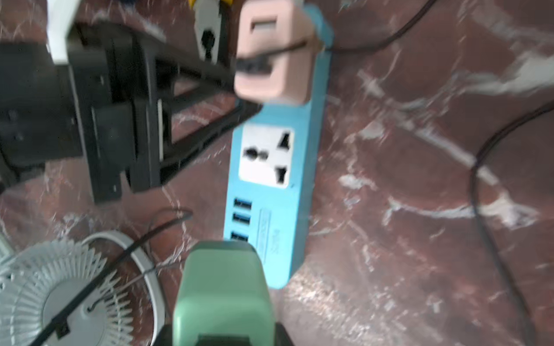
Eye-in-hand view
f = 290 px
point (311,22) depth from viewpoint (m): 0.150
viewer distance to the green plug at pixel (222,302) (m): 0.073
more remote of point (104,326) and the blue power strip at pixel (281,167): point (104,326)
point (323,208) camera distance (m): 0.208
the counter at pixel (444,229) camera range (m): 0.186
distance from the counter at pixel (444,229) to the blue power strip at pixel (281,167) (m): 0.096
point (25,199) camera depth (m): 0.335
